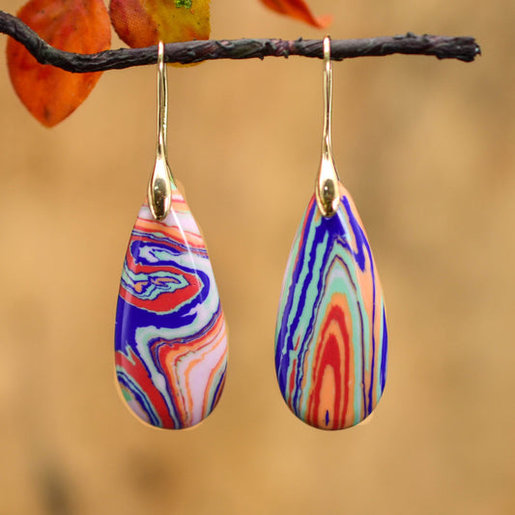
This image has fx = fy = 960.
Prompt: Could you tell me how long the gold metal loop @ (327,161) is in the real world?
Response: 0.024 m.

Prompt: To pick up the earring @ (330,303), how wide is it across?
Response: 0.014 m.

Prompt: Find the depth of the gold metal loop @ (327,161).
Response: 0.128 m.

